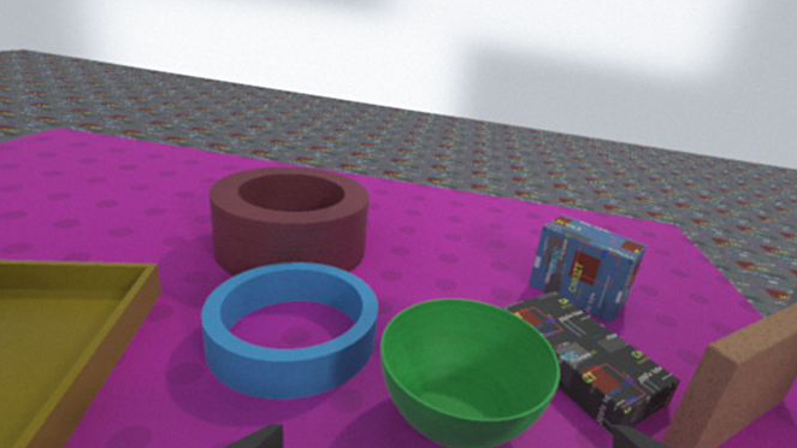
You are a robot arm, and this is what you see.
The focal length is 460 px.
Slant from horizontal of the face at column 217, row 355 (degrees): 90
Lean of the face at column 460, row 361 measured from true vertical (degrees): 39
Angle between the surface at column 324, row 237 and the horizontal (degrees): 90
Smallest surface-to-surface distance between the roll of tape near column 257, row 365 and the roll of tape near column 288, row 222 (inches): 0.3
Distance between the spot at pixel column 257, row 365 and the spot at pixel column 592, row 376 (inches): 6.7
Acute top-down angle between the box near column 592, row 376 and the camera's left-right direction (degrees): 61
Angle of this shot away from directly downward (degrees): 65
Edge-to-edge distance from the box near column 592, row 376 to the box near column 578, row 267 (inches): 0.9
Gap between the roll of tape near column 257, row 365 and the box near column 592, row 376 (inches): 3.1
